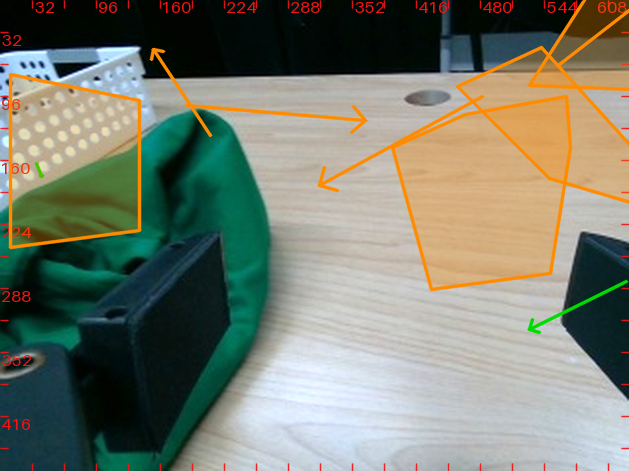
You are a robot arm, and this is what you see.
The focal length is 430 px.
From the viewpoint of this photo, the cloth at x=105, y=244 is 211 mm away.
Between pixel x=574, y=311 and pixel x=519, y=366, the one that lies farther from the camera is pixel x=519, y=366.
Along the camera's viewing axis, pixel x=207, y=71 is 1645 mm out.
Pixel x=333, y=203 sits 316 mm from the camera.
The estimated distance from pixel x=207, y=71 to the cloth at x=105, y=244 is 1592 mm.
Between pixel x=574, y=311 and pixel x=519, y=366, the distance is 106 mm.
